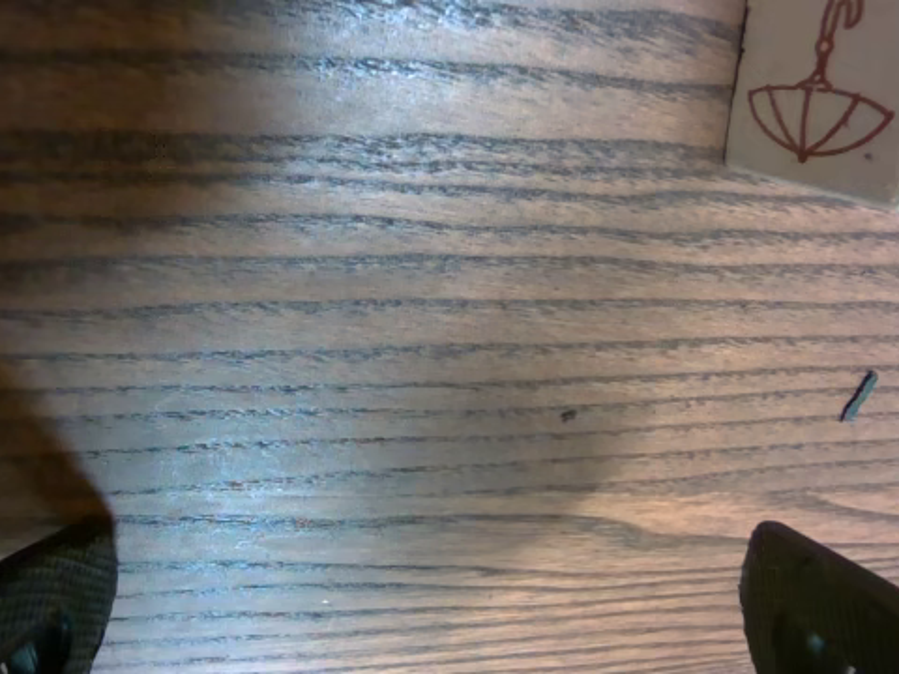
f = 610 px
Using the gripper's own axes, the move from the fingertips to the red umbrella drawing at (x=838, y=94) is 0.06m right, 0.07m up and 0.01m forward.
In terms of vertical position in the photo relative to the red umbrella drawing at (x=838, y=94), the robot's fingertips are further down.
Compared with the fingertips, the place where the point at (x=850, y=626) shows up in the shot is lower.
